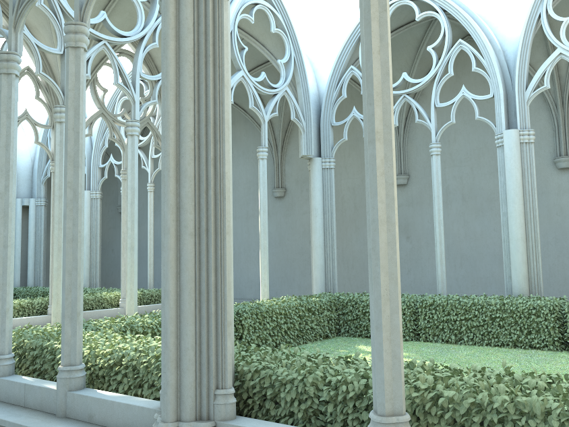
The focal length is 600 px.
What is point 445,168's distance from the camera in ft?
54.9

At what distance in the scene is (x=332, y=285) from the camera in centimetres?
1393

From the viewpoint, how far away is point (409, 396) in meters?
3.86

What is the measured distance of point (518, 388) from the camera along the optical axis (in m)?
3.55

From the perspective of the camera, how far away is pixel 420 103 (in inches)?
681

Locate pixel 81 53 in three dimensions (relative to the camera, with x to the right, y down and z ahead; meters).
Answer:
(-1.97, -1.55, 5.82)

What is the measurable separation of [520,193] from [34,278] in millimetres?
17226

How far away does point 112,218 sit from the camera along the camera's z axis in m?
26.1

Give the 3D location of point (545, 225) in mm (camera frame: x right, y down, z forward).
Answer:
(6633, 310, 15020)

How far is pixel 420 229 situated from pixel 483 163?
8.44 ft

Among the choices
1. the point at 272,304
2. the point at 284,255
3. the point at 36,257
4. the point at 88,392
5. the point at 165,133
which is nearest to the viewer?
the point at 165,133

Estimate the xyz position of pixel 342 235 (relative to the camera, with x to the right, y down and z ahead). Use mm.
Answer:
(1838, 697, 18788)

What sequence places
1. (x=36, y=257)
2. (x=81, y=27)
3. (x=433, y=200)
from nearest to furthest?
(x=81, y=27)
(x=433, y=200)
(x=36, y=257)

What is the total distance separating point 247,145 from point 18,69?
14894 millimetres

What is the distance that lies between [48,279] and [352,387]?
84.3 ft

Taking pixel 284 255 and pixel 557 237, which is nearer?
pixel 557 237

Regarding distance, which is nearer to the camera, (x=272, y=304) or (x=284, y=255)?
(x=272, y=304)

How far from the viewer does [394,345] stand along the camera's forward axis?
358cm

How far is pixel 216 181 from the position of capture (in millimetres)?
4543

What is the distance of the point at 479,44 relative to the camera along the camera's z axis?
1193cm

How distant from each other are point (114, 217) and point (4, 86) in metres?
20.0

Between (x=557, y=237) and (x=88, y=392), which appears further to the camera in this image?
(x=557, y=237)

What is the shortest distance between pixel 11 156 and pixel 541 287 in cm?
920
